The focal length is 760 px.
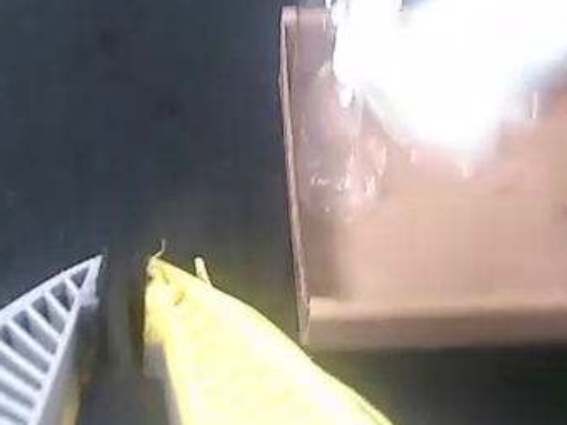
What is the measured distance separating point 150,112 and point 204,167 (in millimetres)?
45

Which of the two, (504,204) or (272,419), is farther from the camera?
(504,204)

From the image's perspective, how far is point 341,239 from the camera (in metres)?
0.373

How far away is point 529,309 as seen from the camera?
31.8 cm

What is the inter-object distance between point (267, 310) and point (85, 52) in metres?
0.180

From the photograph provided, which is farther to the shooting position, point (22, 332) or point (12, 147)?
point (12, 147)

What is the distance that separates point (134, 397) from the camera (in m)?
0.341

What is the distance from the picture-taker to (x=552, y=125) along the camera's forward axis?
0.403 metres

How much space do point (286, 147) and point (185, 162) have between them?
0.052 meters

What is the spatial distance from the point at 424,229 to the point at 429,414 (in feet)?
0.274

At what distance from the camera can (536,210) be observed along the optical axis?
15.06 inches

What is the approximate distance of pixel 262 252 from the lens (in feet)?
1.206

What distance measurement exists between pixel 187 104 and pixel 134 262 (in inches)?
3.64

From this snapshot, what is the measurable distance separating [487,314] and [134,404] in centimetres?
15.4

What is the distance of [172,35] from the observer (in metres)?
0.420

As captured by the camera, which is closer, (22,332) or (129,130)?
(22,332)

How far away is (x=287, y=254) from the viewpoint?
36.8 centimetres

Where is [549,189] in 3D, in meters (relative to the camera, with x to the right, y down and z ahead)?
(0.127, -0.012, 0.388)

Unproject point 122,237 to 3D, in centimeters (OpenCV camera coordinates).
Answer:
(-7.8, 1.3, 36.7)

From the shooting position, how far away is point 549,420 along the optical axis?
34.7 centimetres

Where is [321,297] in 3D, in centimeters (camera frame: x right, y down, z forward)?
(1.7, 3.9, 36.1)
